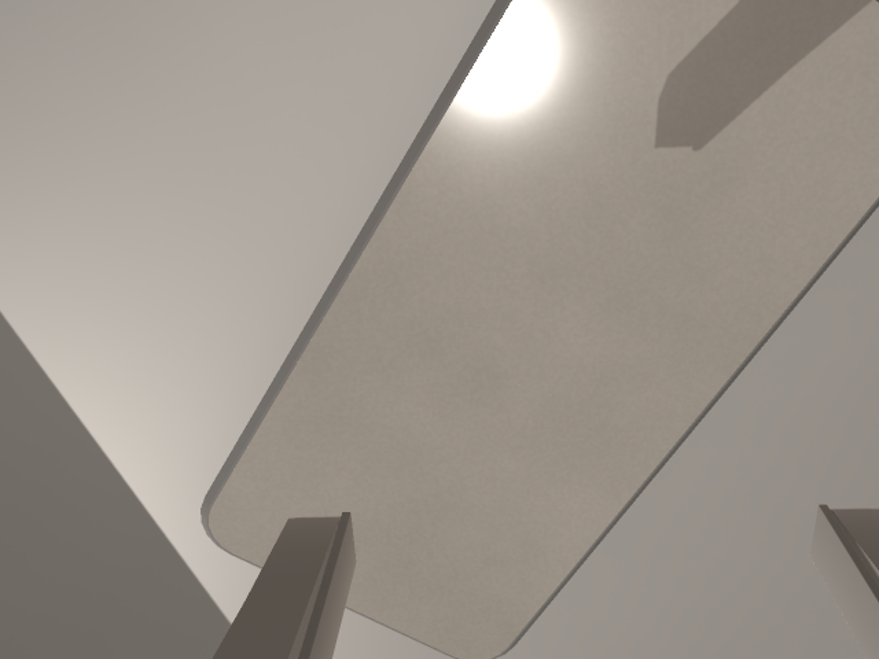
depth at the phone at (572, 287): 13.0 cm
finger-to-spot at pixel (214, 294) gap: 7.7 cm
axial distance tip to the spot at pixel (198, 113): 4.4 cm
